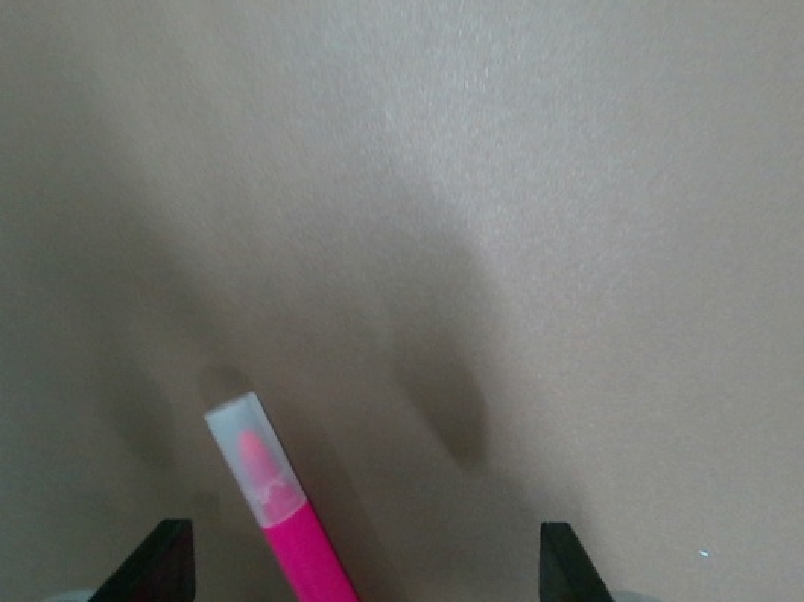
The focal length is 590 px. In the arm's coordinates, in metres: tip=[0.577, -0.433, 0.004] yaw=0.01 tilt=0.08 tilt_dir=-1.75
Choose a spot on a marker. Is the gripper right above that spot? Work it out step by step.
Marker: pixel (309, 551)
Where the gripper would land: (371, 516)
Error right in the image: about -0.018 m
Error up in the image: about -0.008 m
Image right, in the arm's axes = (cos(yaw), sin(yaw)) = (cos(0.01), sin(0.01)) = (1.000, 0.010)
Image up, in the arm's axes = (-sin(yaw), cos(yaw)) = (-0.010, 1.000)
Move = error right * image right + error up * image up = -0.018 * (1.000, 0.010) + (-0.008) * (-0.010, 1.000) = (-0.018, -0.008) m
Goal = tip + move = (0.577, -0.433) + (-0.018, -0.008) = (0.559, -0.441) m
Distance to move = sqrt((-0.018)^2 + (-0.008)^2) = 0.01970 m
Lined up (within 0.02 m)? 0.01970 < 0.02, so yes
